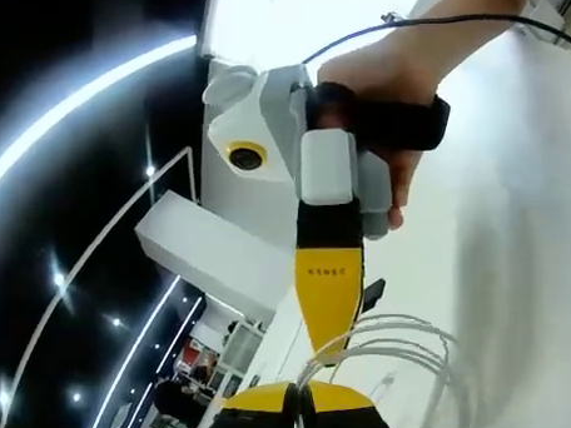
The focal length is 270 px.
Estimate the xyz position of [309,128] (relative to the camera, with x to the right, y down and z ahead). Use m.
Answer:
(0.011, -0.040, 0.117)

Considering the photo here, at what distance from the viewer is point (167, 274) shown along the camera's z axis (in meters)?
4.222

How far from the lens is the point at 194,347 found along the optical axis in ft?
14.621

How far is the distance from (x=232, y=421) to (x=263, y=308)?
8.753 ft

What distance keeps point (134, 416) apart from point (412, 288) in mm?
6235

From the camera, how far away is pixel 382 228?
134mm

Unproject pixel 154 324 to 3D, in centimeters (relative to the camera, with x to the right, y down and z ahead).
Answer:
(-244.2, 193.7, 413.0)

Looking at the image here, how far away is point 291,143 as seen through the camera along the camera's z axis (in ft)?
0.519

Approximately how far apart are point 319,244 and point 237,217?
414.2 centimetres

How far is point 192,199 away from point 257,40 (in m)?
2.689

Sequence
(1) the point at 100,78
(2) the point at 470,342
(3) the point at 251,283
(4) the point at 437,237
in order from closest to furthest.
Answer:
(2) the point at 470,342 < (4) the point at 437,237 < (1) the point at 100,78 < (3) the point at 251,283

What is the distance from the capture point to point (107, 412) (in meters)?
3.103

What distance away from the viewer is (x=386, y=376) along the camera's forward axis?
0.134 meters

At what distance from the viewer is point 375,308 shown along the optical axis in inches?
8.70

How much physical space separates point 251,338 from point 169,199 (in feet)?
6.539

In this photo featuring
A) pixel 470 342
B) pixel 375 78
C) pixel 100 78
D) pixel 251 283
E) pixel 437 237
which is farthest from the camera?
pixel 251 283

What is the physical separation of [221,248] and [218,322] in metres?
2.436

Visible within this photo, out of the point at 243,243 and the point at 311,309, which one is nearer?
the point at 311,309

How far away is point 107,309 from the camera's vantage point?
2.944m

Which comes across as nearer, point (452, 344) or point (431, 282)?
point (452, 344)

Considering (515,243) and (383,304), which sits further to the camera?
(383,304)

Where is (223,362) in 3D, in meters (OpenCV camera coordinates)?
(-0.503, 1.149, 1.808)

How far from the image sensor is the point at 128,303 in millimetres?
3403
